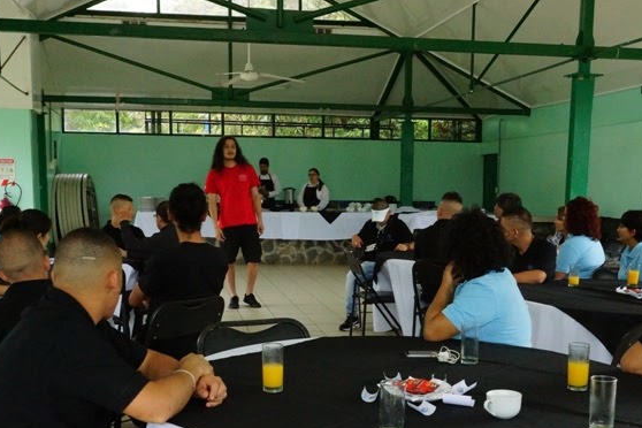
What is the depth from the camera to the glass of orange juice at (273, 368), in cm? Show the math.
Edge pixels: (272, 343), (273, 393)
True span parallel to the image plane ≈ 15.3 cm
Span in the image = √((273 − 272)² + (393 − 343)²) = 50 px
Focal length ≈ 760 px
Depth = focal length × true span / span in the image = 760 × 15.3 / 50 = 232.6 cm
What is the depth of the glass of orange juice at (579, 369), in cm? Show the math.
Edge pixels: (578, 342), (578, 391)
True span parallel to the image plane ≈ 15.2 cm
Span in the image = 391 − 342 = 49 px
Depth = focal length × true span / span in the image = 760 × 15.2 / 49 = 235.8 cm
